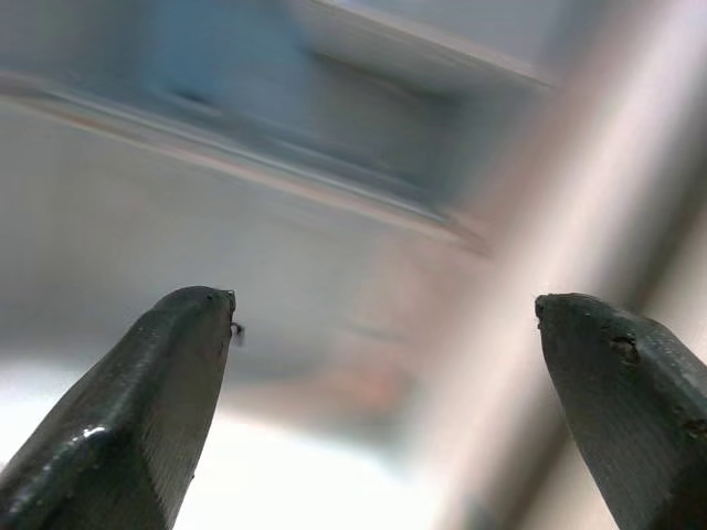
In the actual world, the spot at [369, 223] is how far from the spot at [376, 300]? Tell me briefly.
The spot at [376, 300] lies at a distance from the spot at [369, 223] of about 2.8 inches.

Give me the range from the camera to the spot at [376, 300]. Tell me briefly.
The spot at [376, 300] has a depth from the camera of 15.7 inches.

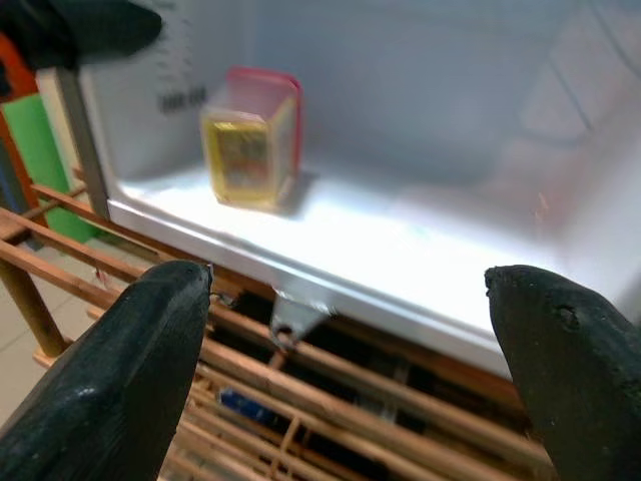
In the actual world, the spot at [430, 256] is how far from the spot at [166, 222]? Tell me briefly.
The spot at [166, 222] lies at a distance from the spot at [430, 256] of about 7.9 inches.

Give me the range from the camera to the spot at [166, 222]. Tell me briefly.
The spot at [166, 222] has a depth from the camera of 12.2 inches.

